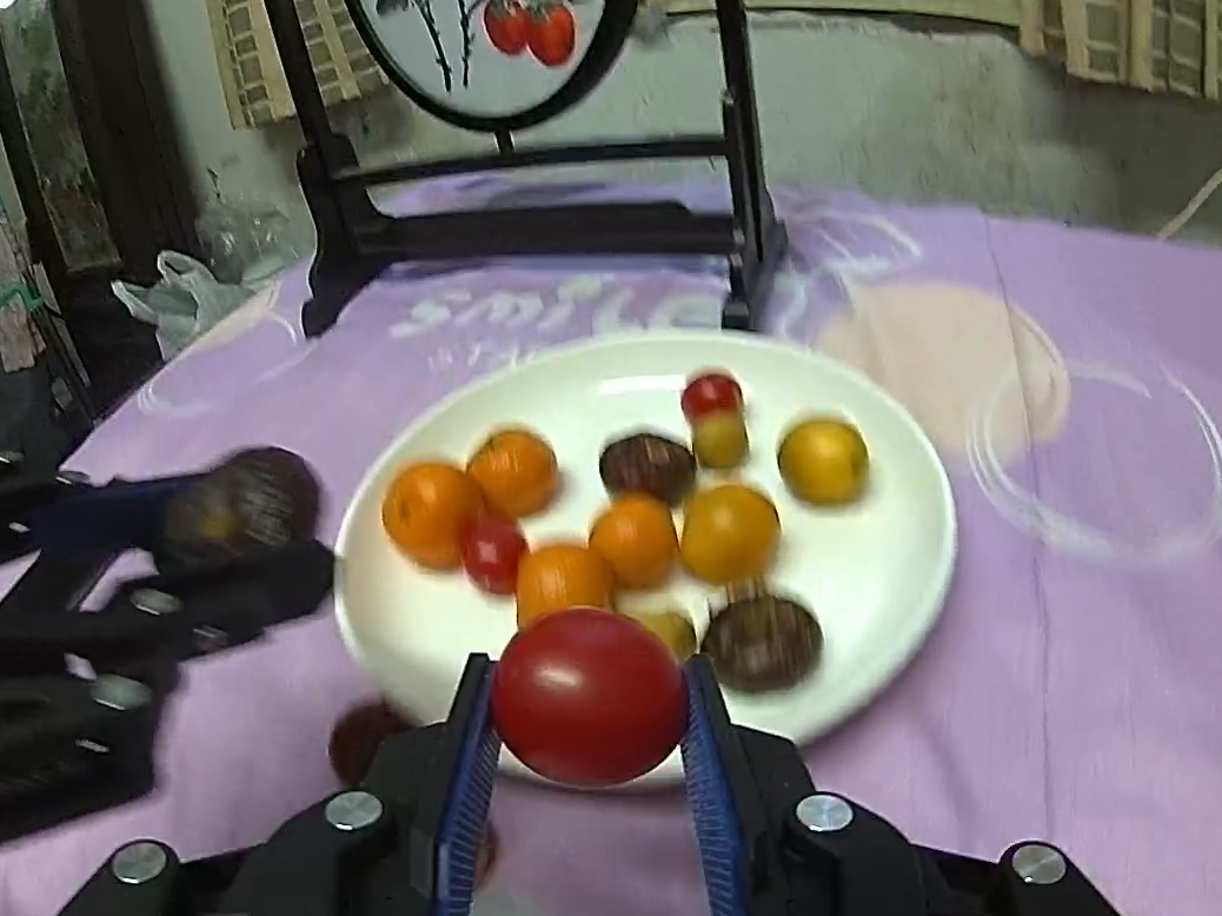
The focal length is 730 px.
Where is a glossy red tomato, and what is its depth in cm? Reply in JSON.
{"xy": [590, 711], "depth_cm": 10.3}
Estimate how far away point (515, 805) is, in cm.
23.4
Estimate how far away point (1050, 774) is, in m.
0.197
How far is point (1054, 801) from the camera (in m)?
0.190
